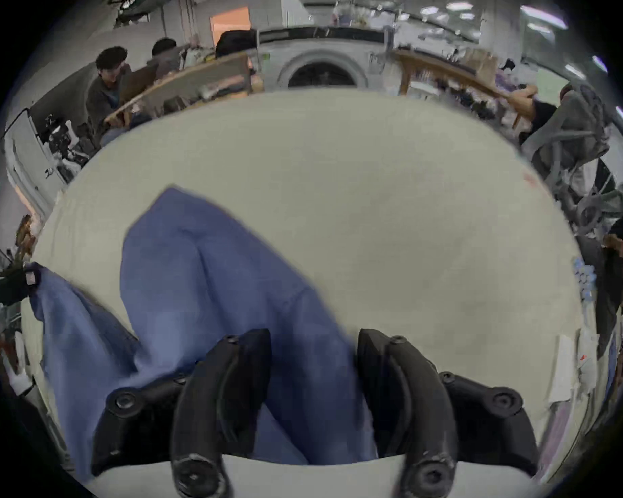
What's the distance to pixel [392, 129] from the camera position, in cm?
26.4 cm

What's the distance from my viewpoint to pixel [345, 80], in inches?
27.0 in

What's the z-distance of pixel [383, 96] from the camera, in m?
0.398 m

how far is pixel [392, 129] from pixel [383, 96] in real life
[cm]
26.6 cm

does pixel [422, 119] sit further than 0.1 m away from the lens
yes

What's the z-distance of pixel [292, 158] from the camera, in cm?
21.8 cm

